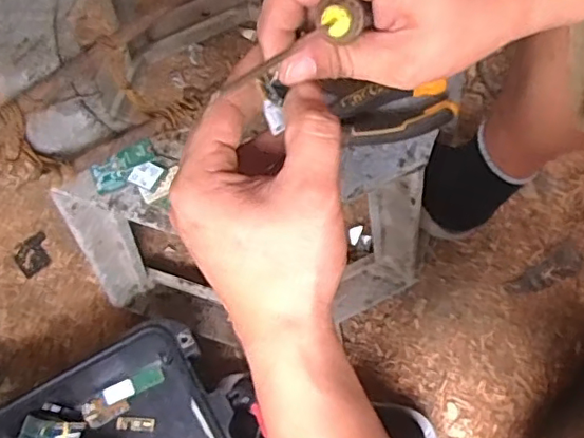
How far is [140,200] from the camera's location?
464mm

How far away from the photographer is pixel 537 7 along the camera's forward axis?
26.2cm

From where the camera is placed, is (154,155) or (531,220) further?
(531,220)

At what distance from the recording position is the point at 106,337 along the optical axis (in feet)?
2.656

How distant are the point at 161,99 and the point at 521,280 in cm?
55.4

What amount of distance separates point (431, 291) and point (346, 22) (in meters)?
0.606

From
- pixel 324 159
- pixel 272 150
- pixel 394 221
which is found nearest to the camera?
pixel 324 159

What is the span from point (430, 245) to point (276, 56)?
0.589 meters

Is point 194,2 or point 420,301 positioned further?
point 194,2

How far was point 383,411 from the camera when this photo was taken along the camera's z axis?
743 mm

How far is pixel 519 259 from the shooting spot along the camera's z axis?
80.9 cm

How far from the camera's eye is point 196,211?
0.264m

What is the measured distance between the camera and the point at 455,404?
77.0 centimetres

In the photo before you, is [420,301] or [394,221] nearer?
[394,221]

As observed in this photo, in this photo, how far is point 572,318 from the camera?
31.04 inches

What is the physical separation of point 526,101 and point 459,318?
348 mm

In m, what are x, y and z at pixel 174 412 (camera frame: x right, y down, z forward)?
(-0.146, 0.241, 0.763)

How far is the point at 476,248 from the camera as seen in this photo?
81.4 centimetres

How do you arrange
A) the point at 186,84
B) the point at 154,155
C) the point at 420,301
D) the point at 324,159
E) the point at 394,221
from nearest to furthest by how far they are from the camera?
the point at 324,159
the point at 154,155
the point at 394,221
the point at 420,301
the point at 186,84

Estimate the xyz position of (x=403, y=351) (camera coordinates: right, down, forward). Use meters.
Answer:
(0.146, 0.173, 0.793)

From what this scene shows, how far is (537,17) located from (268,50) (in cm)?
11.7

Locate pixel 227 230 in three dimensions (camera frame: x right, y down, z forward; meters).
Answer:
(-0.027, 0.005, 0.257)

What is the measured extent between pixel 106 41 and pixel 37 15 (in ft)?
0.225
